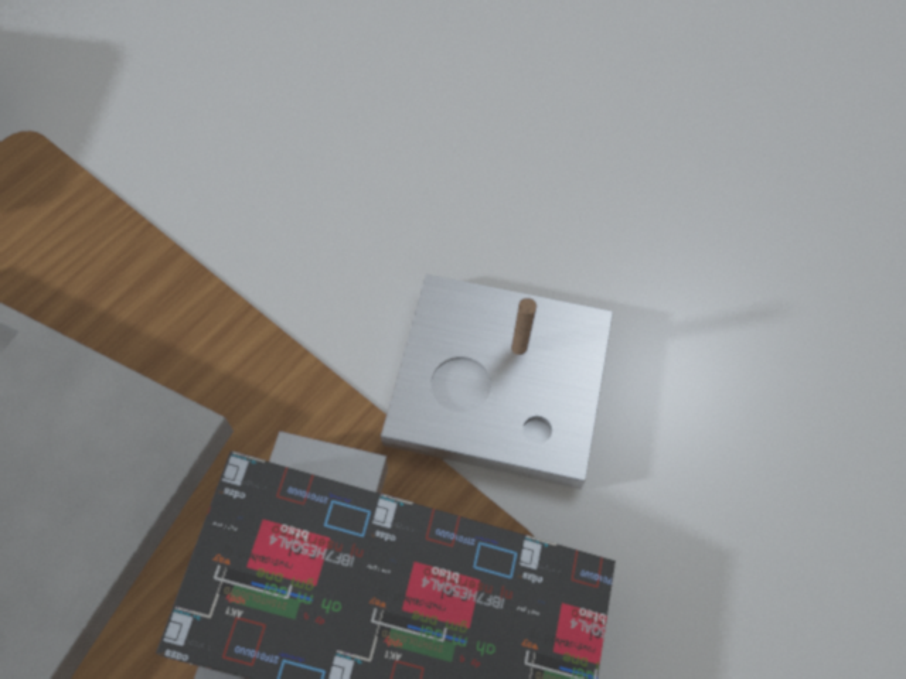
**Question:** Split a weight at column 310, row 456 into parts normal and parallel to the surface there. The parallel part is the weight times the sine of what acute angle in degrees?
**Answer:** 0 deg

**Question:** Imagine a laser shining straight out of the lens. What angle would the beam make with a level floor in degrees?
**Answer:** 64 deg

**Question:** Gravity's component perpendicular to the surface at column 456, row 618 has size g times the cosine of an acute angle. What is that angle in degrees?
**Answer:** 10 deg

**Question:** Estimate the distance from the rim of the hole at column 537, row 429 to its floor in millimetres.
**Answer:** 7 millimeters

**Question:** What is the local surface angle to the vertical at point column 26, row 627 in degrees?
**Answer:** 90 deg

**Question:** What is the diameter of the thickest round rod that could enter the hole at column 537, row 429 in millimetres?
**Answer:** 15 millimeters

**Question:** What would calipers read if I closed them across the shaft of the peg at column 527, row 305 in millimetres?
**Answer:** 9 millimeters

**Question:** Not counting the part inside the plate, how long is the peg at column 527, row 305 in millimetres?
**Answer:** 45 millimeters

